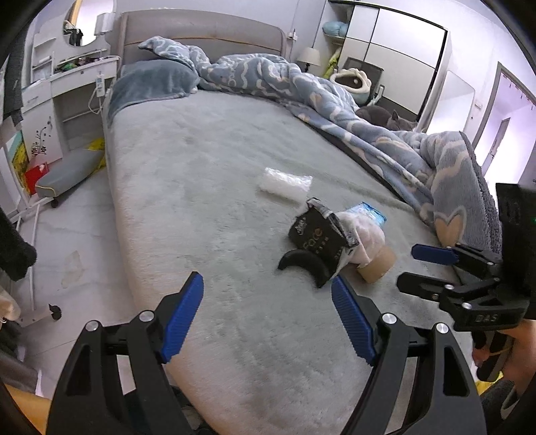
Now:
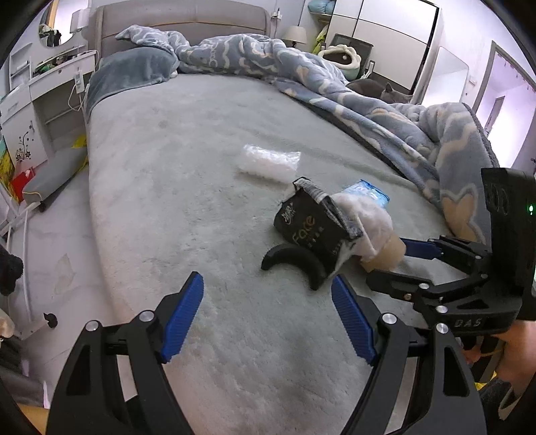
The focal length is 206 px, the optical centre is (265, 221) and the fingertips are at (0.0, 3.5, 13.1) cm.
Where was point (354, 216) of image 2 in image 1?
[352, 229]
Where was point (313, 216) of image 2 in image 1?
[320, 229]
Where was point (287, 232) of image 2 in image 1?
[299, 241]
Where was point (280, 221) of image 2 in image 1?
[294, 232]
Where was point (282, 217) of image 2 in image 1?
[296, 229]
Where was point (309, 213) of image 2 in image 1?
[317, 226]
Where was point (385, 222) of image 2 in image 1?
[378, 236]
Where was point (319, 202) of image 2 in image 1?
[326, 218]
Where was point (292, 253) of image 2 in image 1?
[302, 257]
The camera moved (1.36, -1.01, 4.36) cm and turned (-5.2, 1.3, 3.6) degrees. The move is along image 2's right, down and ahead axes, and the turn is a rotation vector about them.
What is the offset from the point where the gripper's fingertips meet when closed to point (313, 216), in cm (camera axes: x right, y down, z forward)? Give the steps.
Same point in image 1: (320, 229)
Lens distortion: small
Without the rotation = (320, 229) rotated by (5.2, -1.3, -3.6) degrees = (315, 207)
Disparity in y = 207 − 216 = -9 px, too small to triangulate
Depth by eye ≈ 15.4 cm
Right of the camera = (x − centre x) × depth ÷ focal length = (313 − 265) × 15.4 ÷ 206 = 3.6 cm
Down from the camera = (y − centre y) × depth ÷ focal length = (216 − 221) × 15.4 ÷ 206 = -0.4 cm
From the fingertips = (right, down, depth) − fingertips = (3.6, -0.4, 15.4) − (0.0, 3.5, 13.1) = (3.6, -3.9, 2.3) cm
If I closed now, would that point be between the fingertips? no
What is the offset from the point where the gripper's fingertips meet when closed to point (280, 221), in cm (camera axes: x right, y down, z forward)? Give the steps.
Same point in image 1: (294, 232)
Lens distortion: small
Without the rotation = (294, 232) rotated by (5.2, -1.3, -3.6) degrees = (289, 212)
Disparity in x = 289 − 280 = 9 px, too small to triangulate
Depth by eye ≈ 18.4 cm
Right of the camera = (x − centre x) × depth ÷ focal length = (280 − 265) × 18.4 ÷ 206 = 1.3 cm
Down from the camera = (y − centre y) × depth ÷ focal length = (221 − 221) × 18.4 ÷ 206 = 0.0 cm
From the fingertips = (right, down, depth) − fingertips = (1.3, 0.0, 18.4) − (0.0, 3.5, 13.1) = (1.3, -3.5, 5.3) cm
If I closed now, would that point be between the fingertips? no
